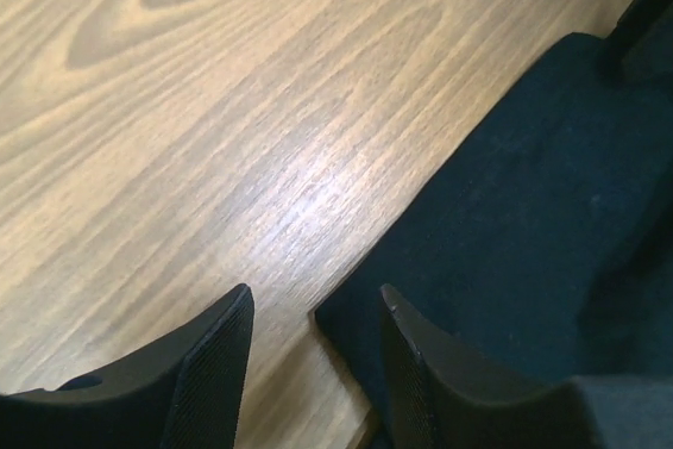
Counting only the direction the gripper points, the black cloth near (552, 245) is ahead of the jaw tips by 0.04 m.
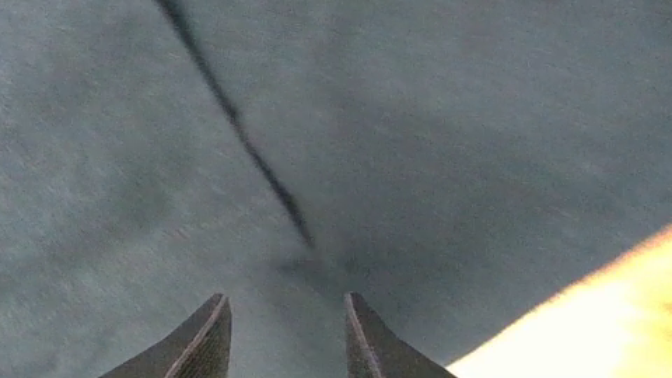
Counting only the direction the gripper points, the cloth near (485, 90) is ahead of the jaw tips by 0.04 m.
